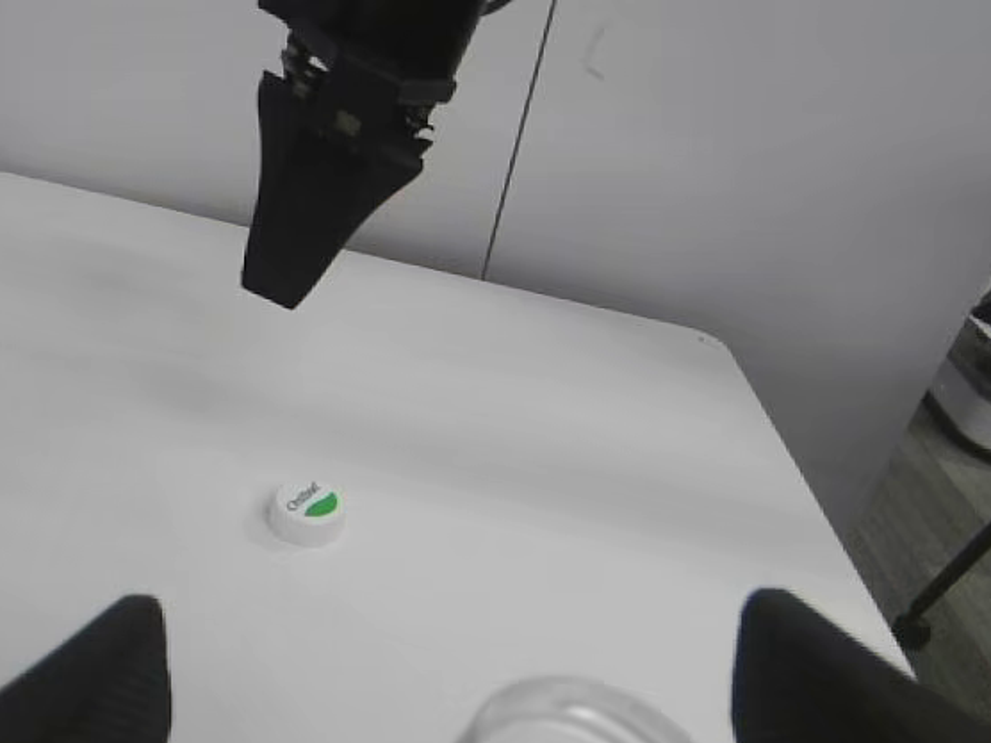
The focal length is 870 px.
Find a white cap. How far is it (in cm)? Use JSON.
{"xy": [309, 508], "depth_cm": 37.8}
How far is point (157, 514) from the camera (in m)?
0.371
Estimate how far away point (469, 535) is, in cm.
40.3
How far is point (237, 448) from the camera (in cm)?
42.6
